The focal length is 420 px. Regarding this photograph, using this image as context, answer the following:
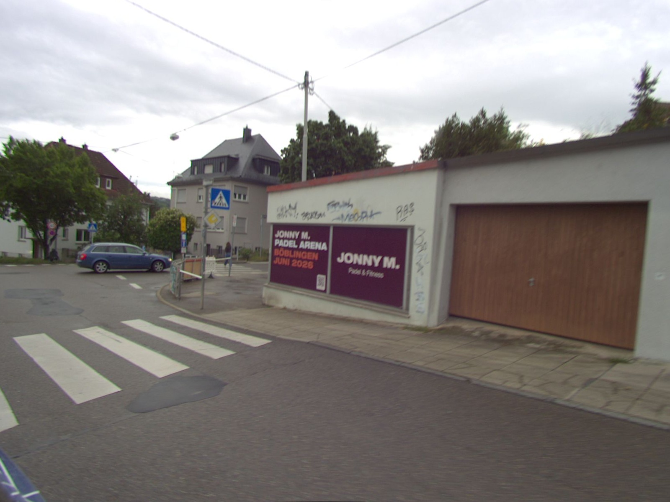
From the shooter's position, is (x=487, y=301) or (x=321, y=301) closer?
(x=487, y=301)

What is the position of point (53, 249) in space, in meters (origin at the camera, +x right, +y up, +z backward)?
(-28.24, 0.12, -41.54)

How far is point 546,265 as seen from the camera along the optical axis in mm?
7328

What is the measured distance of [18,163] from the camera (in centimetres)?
3290

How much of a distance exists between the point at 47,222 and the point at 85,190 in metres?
3.84

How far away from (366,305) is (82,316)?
21.0 feet

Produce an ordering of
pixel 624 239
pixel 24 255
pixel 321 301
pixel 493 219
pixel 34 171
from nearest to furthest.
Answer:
pixel 624 239, pixel 493 219, pixel 321 301, pixel 34 171, pixel 24 255

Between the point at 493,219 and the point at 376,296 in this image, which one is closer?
the point at 493,219

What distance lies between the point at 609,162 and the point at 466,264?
9.65ft

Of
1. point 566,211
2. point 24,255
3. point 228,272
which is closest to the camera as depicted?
point 566,211

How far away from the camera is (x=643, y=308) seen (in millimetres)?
6321

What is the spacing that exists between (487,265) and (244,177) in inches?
1399

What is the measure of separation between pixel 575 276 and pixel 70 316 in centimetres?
1030

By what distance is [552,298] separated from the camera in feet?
23.7

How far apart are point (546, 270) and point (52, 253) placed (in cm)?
3771

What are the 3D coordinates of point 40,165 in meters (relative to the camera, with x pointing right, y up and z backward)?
(-24.36, 6.88, -34.21)

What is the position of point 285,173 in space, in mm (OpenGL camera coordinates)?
(-4852, 7405, -40847)

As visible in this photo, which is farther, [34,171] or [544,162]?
[34,171]

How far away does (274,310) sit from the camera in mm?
10907

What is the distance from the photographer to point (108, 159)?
5170 centimetres

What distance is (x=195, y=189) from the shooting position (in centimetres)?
4555

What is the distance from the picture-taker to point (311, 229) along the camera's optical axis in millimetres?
11406

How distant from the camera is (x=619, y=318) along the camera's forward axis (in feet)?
21.4
